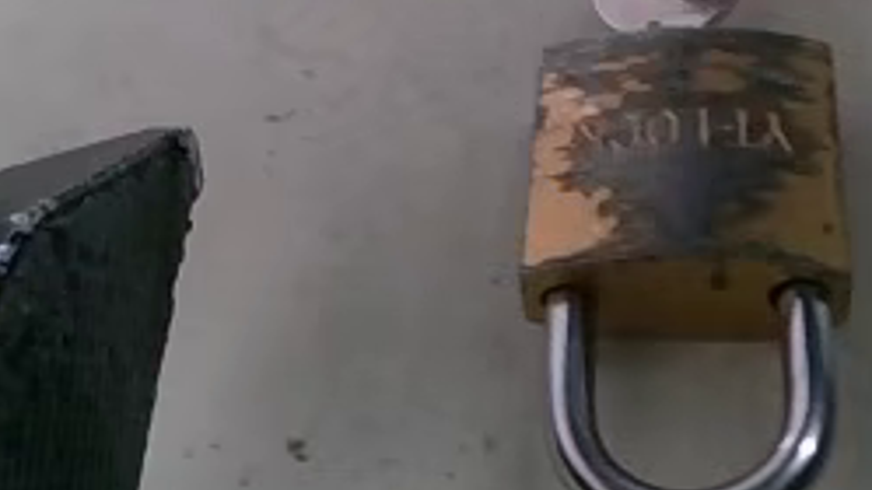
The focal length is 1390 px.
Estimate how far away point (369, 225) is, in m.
0.114
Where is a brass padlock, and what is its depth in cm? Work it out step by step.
Pixel: (688, 204)
Endpoints: (523, 287), (849, 287)
Size in pixels = 849 - 523 = 326 px
Actual size ≈ 2.4 cm
Distance from the camera = focal length * actual size / size in pixels = 1390 * 2.4 / 326 = 10.2 cm
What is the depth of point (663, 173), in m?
0.103
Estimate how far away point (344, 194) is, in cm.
11.6
